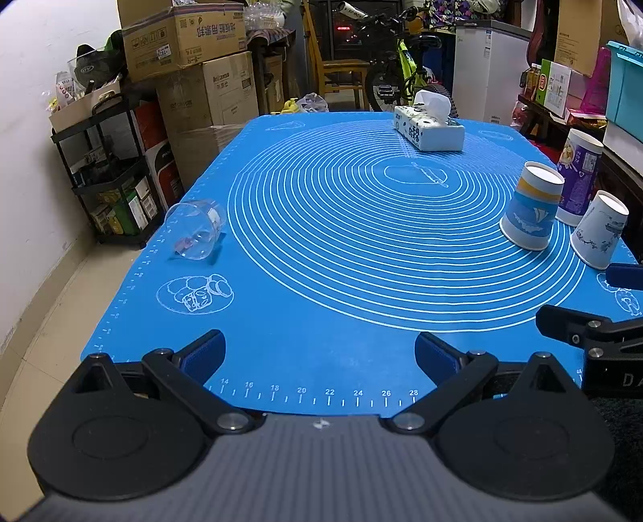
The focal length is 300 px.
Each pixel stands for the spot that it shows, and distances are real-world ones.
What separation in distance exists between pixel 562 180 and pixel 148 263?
18.83 inches

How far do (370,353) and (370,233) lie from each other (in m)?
0.14

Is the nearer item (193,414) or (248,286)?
(193,414)

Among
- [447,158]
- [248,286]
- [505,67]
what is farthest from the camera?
[505,67]

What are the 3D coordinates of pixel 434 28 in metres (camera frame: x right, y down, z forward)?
(0.784, -1.634, 1.515)

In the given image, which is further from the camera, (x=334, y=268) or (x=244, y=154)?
(x=244, y=154)

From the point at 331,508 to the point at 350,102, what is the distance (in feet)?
8.99

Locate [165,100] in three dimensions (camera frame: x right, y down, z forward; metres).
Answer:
(-0.603, -0.618, 0.919)

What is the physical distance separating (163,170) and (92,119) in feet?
1.44

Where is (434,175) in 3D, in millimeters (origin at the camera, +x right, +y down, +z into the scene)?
(169, -129, 417)

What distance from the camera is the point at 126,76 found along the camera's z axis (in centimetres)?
78.3

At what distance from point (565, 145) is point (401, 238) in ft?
0.94

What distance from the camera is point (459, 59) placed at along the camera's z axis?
1.50 meters

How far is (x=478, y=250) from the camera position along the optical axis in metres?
0.29

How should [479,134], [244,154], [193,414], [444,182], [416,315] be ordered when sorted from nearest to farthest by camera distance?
[193,414]
[416,315]
[444,182]
[244,154]
[479,134]

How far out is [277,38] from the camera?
4.053 ft

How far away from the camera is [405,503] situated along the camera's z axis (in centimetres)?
3.6

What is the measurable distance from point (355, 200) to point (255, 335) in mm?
218

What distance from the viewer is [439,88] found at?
0.83 metres

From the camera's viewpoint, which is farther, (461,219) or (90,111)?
(90,111)

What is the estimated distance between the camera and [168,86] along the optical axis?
87.3 centimetres

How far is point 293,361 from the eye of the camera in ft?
0.71

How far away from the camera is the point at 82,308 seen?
85.7cm
